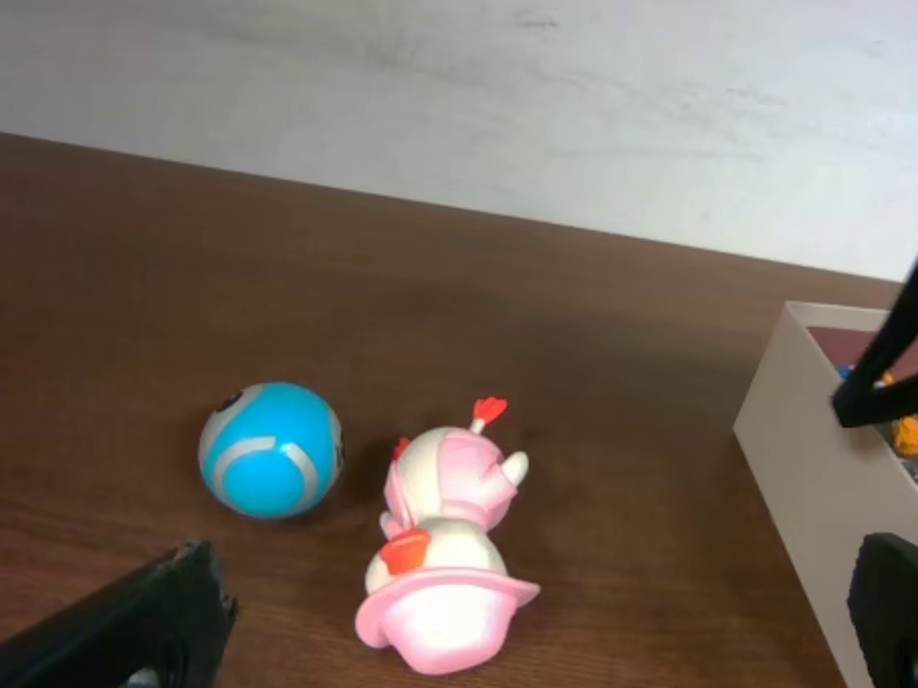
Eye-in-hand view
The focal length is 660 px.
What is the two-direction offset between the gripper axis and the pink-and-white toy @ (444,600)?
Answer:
left 1.4 inches; down 4.3 inches
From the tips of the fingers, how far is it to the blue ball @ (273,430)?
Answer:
8.0 inches
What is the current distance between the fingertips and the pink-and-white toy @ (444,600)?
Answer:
5.8 inches
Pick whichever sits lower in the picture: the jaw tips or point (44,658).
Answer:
point (44,658)
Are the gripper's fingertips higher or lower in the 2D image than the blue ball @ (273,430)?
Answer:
lower
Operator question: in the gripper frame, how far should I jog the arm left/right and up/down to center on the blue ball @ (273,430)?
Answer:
left 4.4 inches; down 3.1 inches
